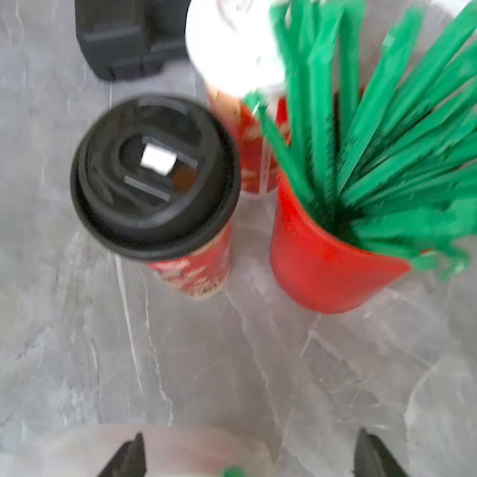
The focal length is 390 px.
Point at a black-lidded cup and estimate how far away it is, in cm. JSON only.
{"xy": [156, 177], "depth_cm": 19.0}
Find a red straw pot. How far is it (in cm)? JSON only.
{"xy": [332, 275], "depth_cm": 24.7}
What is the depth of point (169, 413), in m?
0.32
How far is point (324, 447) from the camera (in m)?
0.31
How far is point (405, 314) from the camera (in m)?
0.34
